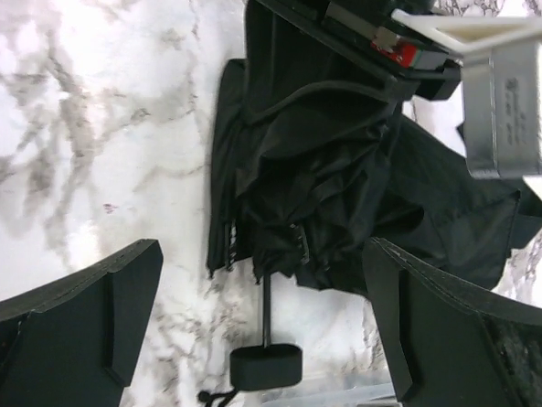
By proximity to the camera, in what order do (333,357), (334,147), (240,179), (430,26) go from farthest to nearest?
(333,357), (240,179), (334,147), (430,26)

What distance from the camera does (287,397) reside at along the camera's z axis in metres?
0.281

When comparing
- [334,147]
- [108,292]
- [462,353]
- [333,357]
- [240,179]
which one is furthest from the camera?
[333,357]

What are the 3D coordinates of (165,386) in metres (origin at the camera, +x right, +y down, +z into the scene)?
(-0.077, 0.134, 0.262)

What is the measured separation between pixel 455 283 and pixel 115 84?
24.9 centimetres

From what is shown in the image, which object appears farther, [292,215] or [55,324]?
[292,215]

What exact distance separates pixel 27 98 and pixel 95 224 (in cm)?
9.6

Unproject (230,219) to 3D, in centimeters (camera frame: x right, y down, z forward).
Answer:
(-2.6, 1.0, 23.5)

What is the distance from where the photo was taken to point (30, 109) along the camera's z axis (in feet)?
0.796

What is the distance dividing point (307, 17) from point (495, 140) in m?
0.098

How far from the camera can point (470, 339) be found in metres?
0.070

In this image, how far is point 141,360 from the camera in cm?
25.8

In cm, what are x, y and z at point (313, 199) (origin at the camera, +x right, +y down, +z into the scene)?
(2.3, -0.2, 19.0)

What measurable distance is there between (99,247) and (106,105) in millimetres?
100

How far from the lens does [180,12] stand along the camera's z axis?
26.3 centimetres

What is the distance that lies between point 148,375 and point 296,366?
10.7cm

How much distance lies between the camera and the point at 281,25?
18.5cm

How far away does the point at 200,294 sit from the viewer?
26.7 cm

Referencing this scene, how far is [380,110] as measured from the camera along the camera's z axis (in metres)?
0.159

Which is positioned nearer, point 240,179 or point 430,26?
point 430,26

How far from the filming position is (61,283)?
97mm

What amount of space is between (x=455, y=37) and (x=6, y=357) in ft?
0.507

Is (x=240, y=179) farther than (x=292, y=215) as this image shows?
Yes
